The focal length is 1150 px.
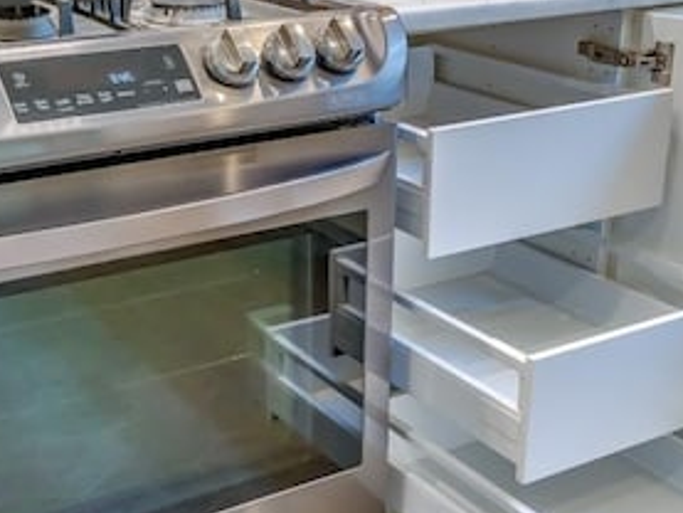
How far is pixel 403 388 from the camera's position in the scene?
4.75ft

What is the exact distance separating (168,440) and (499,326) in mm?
646

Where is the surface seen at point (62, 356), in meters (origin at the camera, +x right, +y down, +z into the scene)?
(-0.28, 0.10, 1.16)

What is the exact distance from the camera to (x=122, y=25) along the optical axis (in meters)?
1.20

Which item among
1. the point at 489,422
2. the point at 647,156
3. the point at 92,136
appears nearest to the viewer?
the point at 92,136

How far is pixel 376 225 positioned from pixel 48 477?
46cm

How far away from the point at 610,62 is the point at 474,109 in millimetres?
241

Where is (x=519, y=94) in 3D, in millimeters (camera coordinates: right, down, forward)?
(265, -241, 1749)

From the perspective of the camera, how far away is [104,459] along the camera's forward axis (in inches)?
48.6

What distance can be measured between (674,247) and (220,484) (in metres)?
0.74

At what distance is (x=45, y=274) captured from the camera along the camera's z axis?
1.10 m

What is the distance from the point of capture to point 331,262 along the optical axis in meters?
1.32

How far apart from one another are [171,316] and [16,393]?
0.59ft

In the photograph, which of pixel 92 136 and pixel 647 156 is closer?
pixel 92 136

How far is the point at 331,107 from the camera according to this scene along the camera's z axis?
4.01 feet

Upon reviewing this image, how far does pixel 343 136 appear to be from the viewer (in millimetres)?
1258

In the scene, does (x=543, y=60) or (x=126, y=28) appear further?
(x=543, y=60)

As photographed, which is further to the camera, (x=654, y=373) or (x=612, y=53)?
(x=612, y=53)

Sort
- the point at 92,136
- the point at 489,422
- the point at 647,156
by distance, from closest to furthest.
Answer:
the point at 92,136 → the point at 489,422 → the point at 647,156

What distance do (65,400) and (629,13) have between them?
36.9 inches

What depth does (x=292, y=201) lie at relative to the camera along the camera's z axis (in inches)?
47.7

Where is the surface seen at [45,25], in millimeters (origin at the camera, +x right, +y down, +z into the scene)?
(-294, -229, 1144)

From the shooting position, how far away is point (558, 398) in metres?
1.28
